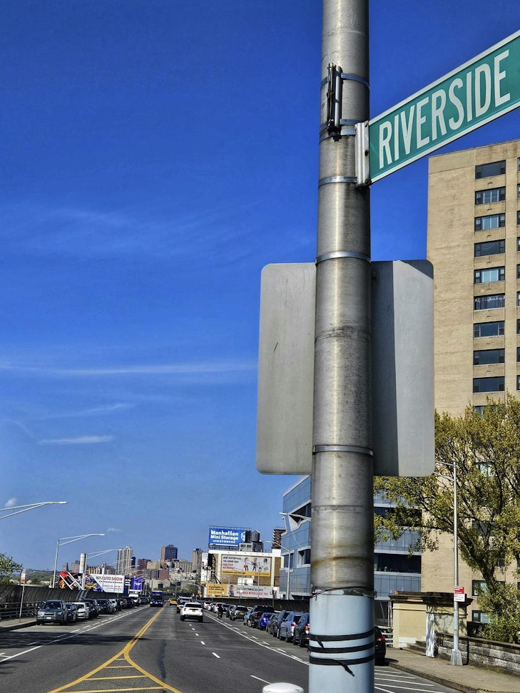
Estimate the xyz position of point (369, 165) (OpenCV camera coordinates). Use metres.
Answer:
(0.49, -0.81, 3.89)

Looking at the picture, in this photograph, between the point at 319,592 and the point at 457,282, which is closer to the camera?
the point at 319,592

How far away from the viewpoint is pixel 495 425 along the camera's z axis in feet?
120

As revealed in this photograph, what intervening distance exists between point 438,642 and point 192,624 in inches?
1273

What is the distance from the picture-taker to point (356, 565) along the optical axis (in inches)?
135

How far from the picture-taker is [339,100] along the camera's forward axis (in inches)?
158

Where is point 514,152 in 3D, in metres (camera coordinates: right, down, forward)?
(23.31, -17.70, 79.69)

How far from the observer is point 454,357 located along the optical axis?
77.8 m

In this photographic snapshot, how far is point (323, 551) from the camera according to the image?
3463 mm

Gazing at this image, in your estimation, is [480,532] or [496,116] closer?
[496,116]

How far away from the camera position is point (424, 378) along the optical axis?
3946 mm

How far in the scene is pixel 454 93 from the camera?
3.69m

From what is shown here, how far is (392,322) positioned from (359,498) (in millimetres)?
911

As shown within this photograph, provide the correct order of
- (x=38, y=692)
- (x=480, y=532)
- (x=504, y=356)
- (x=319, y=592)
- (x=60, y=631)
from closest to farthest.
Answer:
(x=319, y=592)
(x=38, y=692)
(x=480, y=532)
(x=60, y=631)
(x=504, y=356)

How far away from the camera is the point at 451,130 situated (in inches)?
145

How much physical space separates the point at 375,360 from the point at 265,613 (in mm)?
67988

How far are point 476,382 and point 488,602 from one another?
140ft

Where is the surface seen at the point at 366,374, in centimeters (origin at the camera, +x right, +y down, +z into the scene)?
(46, 12, 372)

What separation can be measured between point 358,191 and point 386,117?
0.34m

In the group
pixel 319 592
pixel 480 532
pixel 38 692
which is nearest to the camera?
pixel 319 592

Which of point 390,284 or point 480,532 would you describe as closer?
point 390,284

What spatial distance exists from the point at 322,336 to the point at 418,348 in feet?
1.66

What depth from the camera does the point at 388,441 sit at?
3.85 m
